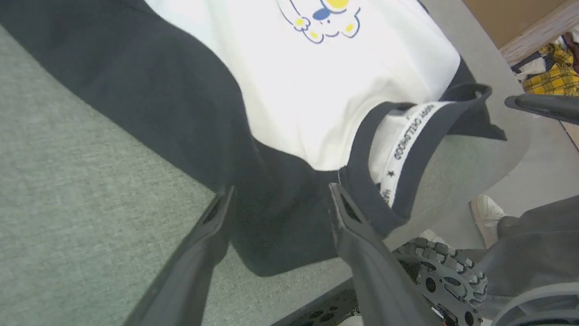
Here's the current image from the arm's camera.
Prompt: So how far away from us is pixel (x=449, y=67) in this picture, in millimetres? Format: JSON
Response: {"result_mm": 205}

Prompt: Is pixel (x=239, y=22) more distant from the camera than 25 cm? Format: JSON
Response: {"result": false}

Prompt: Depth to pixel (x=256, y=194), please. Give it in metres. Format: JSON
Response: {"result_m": 0.130}

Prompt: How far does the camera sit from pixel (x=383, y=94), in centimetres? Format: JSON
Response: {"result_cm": 19.3}

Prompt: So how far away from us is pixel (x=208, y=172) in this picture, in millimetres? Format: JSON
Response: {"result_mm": 123}

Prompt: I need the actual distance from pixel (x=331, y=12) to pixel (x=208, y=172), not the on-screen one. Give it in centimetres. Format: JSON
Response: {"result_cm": 16.8}

